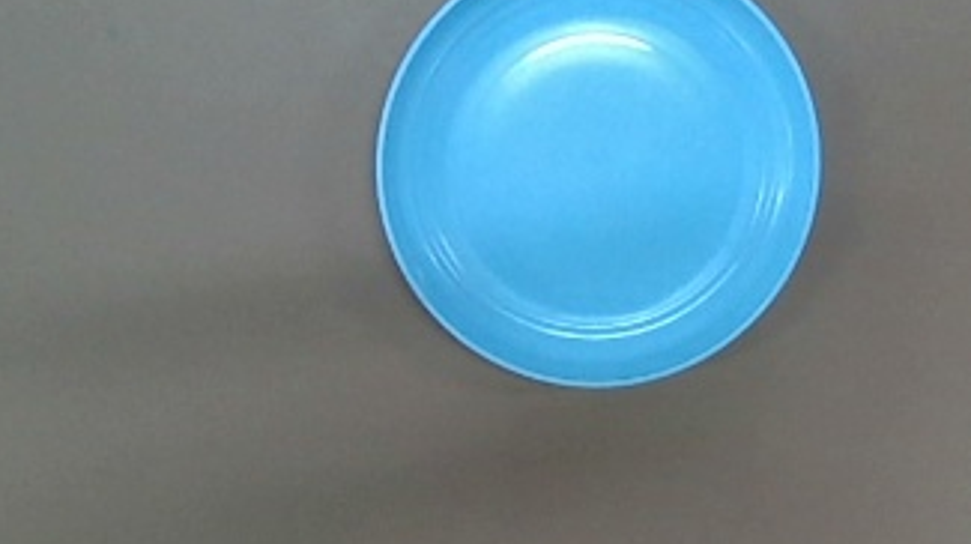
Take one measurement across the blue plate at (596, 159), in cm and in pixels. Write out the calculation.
Actual span ≈ 19.7 cm
Opposite edges: (377, 165), (820, 165)
Span in the image = 820 - 377 = 443 px
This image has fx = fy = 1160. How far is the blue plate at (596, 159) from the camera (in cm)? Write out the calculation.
Distance = focal length * actual span / span in the image = 1160 * 19.7 / 443 = 51.6 cm
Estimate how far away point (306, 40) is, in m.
0.50
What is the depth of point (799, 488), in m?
0.59
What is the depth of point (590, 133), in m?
0.53
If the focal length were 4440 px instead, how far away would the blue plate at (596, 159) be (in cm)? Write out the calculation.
Distance = focal length * actual span / span in the image = 4440 * 19.7 / 443 = 197.4 cm
